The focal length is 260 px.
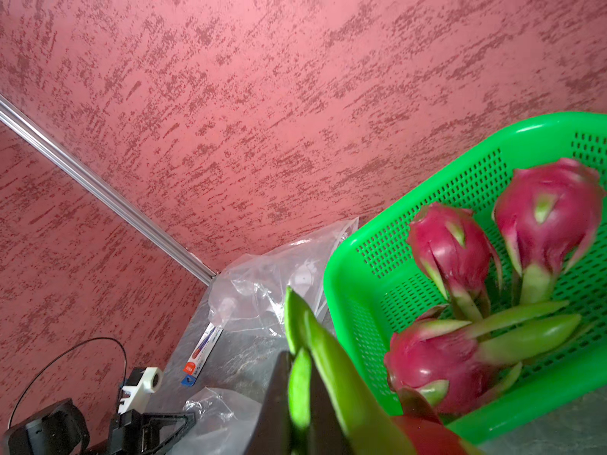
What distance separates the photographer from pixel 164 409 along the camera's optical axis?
0.575 meters

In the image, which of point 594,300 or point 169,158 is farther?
point 169,158

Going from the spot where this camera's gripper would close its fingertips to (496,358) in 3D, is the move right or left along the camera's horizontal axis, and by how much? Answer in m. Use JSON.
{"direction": "right", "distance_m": 0.158}

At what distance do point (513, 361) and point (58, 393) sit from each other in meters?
0.836

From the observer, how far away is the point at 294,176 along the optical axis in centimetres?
52.5

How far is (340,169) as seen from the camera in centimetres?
48.5

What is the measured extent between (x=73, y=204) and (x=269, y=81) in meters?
0.634

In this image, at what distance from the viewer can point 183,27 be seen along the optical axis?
38.0 centimetres

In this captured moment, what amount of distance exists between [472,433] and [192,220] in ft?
2.328

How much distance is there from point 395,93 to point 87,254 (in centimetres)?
80.2

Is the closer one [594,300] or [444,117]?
[594,300]

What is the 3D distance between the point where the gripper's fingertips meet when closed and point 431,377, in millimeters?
197

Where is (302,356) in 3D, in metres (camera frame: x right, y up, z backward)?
(-0.001, -0.038, -0.082)

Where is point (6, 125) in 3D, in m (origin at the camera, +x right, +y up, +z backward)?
(-0.713, 0.229, -0.595)

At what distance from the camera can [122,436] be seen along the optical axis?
0.356 m

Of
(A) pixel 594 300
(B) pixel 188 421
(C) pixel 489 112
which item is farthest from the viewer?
(B) pixel 188 421

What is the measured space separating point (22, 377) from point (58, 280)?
190 millimetres

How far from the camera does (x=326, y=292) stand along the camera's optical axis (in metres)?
0.373

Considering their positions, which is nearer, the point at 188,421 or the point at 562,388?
the point at 562,388

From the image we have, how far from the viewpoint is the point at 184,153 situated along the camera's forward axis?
556mm

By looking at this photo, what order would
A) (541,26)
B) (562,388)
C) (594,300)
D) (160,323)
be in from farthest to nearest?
(160,323) → (541,26) → (594,300) → (562,388)

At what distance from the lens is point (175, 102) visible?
1.557 feet

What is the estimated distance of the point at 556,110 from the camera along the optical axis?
339mm

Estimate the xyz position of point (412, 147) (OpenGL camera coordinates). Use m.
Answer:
(0.180, 0.124, -0.421)

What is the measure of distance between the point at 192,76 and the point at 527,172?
1.656 ft

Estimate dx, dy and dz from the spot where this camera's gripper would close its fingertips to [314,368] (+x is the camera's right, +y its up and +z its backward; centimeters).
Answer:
(0.4, 0.8, 1.5)

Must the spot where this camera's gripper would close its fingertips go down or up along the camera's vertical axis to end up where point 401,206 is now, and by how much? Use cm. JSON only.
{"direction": "up", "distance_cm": 7.9}
